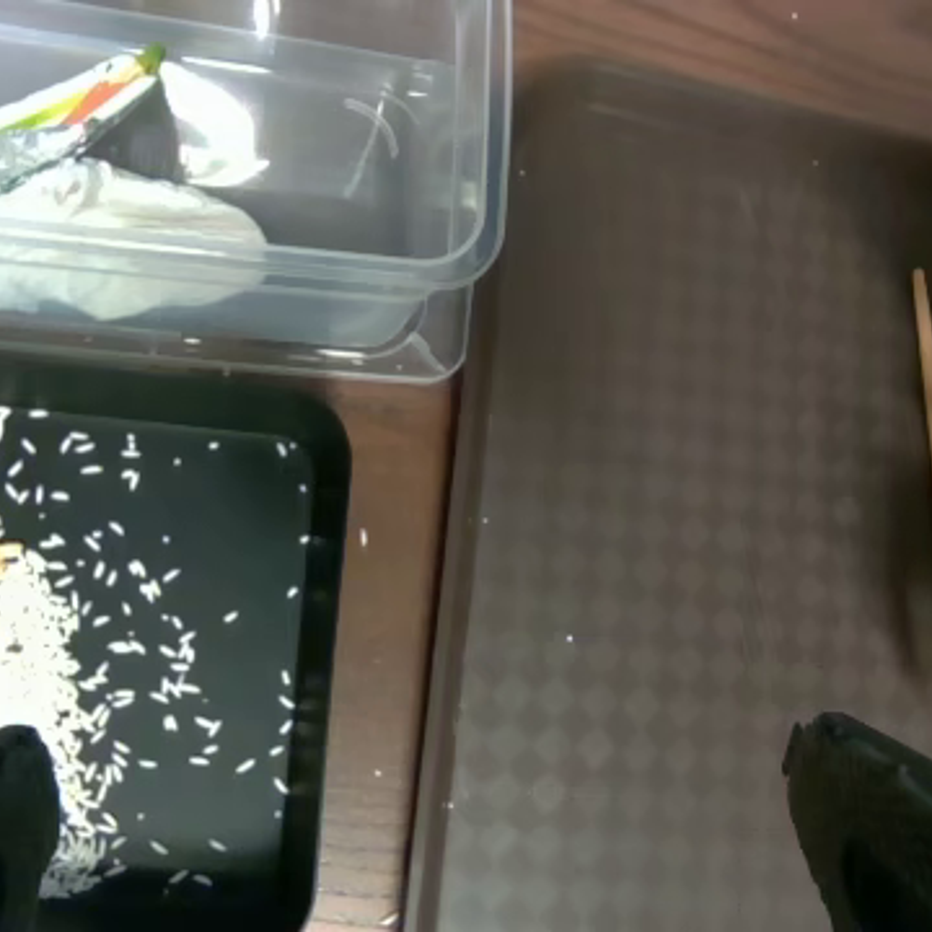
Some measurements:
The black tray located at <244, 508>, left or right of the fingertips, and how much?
6.4 cm left.

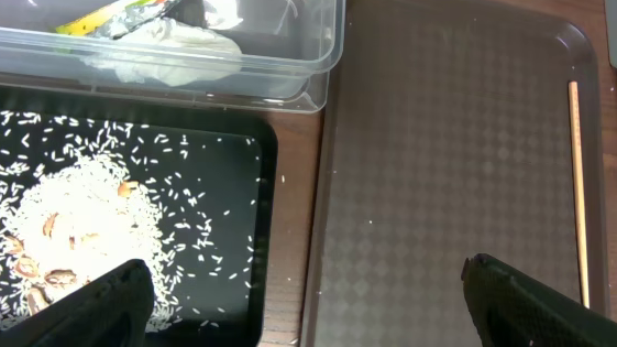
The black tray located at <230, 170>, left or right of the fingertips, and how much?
6.5 cm left.

